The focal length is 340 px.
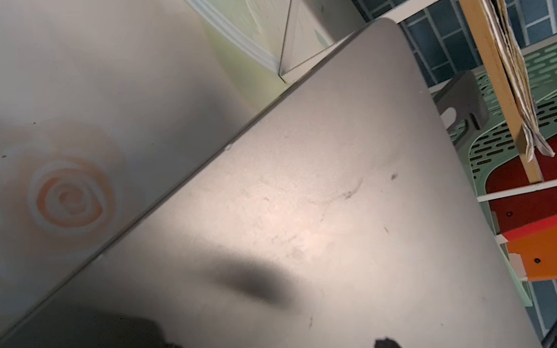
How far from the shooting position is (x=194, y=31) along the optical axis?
0.237 m

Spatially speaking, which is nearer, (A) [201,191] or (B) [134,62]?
(A) [201,191]

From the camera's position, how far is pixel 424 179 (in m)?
0.142

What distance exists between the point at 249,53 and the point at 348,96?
0.604ft

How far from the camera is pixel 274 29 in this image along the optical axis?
0.327 meters

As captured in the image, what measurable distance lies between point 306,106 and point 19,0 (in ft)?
0.476

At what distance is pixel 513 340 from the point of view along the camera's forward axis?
17.8cm

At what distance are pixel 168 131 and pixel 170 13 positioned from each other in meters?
0.082

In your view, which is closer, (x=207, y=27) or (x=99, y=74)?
(x=99, y=74)

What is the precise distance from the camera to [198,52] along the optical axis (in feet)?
0.766

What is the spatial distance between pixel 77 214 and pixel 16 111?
0.156 ft

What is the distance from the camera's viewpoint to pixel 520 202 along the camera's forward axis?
0.497 meters

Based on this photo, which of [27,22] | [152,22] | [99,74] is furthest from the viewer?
[152,22]

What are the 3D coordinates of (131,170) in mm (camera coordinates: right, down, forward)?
(-76, -2, 174)

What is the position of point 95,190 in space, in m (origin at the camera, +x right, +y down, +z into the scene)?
(-0.086, 0.007, 0.158)

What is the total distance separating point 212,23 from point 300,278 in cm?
21.0

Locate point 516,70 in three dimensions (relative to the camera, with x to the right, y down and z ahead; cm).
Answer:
(21.9, -8.9, 30.5)

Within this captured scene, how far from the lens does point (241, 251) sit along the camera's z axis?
100 mm

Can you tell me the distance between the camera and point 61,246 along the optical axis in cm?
14.2

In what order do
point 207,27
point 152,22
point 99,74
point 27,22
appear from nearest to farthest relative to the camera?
point 27,22 → point 99,74 → point 152,22 → point 207,27

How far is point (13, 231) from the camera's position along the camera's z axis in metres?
0.131

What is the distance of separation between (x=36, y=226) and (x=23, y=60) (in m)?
0.069

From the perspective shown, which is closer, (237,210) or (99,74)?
(237,210)
